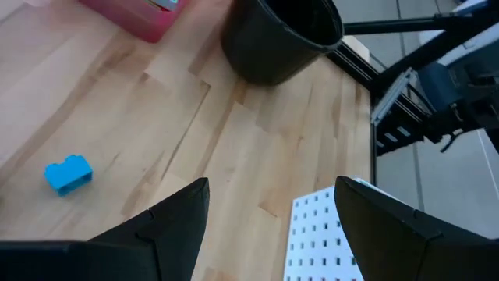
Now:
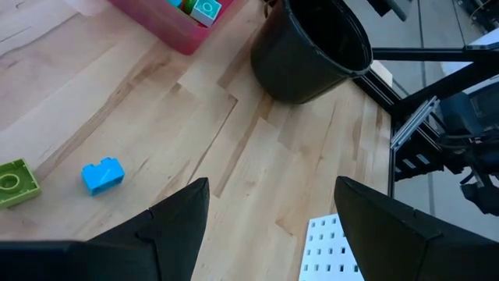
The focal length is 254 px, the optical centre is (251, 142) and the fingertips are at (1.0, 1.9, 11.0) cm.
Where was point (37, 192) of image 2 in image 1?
out of view
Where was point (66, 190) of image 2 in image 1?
[30, 192]
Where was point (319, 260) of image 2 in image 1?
[304, 238]
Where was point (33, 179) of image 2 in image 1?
out of view
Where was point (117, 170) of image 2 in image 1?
[84, 167]
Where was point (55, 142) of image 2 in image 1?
[14, 144]
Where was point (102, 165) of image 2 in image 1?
[67, 163]
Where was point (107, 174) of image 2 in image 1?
[74, 172]
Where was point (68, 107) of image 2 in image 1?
[24, 106]
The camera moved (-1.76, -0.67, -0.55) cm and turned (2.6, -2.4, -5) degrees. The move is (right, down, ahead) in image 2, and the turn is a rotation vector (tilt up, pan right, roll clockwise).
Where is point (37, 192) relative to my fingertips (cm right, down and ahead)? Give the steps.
Match in image 1: out of view, so can't triangulate
Estimated depth ≈ 21.9 cm
Right of the camera ≈ -18.8 cm
Down from the camera ≈ 4.3 cm
Offset = (right, down, depth) - fingertips = (-18.8, 4.3, 21.9) - (1.0, 1.9, 11.0) = (-19.8, 2.4, 10.9) cm
If I closed now, would that point be between the fingertips? no
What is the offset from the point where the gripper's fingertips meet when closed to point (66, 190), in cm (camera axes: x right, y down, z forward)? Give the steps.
Match in image 1: (30, 192)
Lens distortion: small
Without the rotation = (30, 192) rotated by (-2.6, 2.4, 5) degrees = (43, 184)
Parallax in x = 43 - 66 = -23 px
Pixels from centre = 43 - 251 = -208 px
Depth = (focal length · move right - pixels from centre · move ahead) / parallax = (254 · (-1.76) - (-208) · (-0.55)) / (-23) = (-447.04 - 114.4) / (-23) = -561.44 / (-23) = 24.4 cm
Right of the camera ≈ -18.1 cm
Down from the camera ≈ 4.6 cm
Offset = (right, down, depth) - fingertips = (-18.1, 4.6, 24.4) - (1.0, 1.9, 11.0) = (-19.1, 2.7, 13.4) cm
If I closed now, would that point be between the fingertips? no
